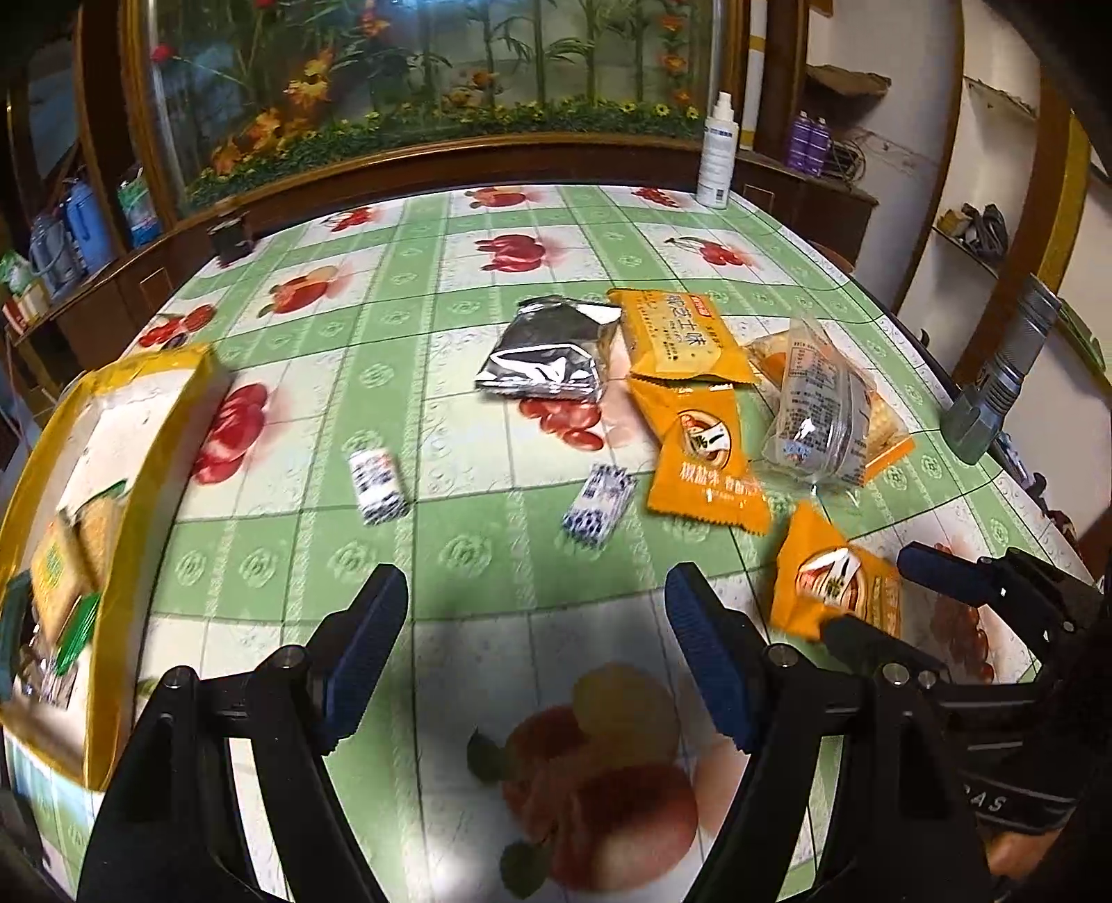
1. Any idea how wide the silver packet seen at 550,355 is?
About 0.060 m
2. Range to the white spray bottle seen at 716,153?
About 0.425 m
